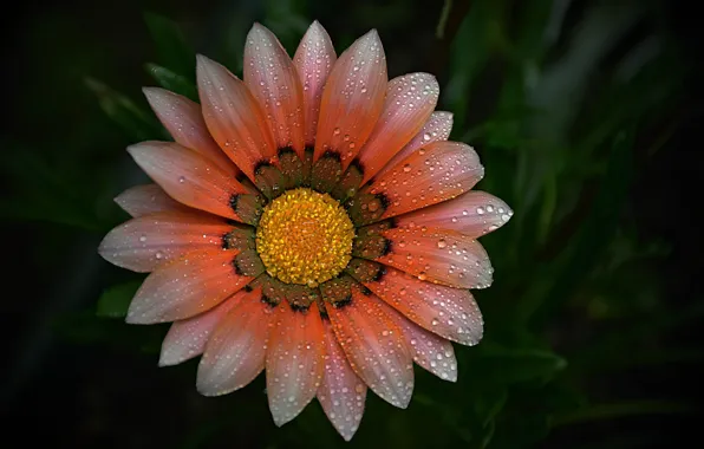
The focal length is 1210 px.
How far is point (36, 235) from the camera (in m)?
0.334
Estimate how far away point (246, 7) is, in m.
0.317
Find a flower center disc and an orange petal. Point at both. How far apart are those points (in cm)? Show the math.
Flower center disc: pixel (305, 238), depth ≈ 23.3 cm
Orange petal: pixel (352, 99), depth ≈ 21.5 cm
Difference in the image plane ≈ 2.6 cm
Depth difference = 23.3 - 21.5 = 1.8 cm
Total distance = √(difference in the image plane² + depth difference²) = √(2.6² + 1.8²) = 3.2 cm
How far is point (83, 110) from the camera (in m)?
0.340
